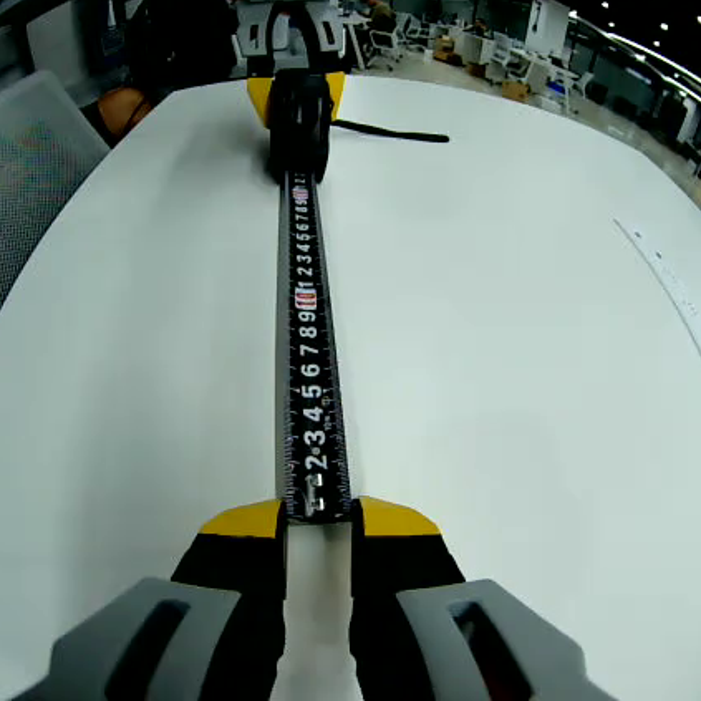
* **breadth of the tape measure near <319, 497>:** 0.02 m
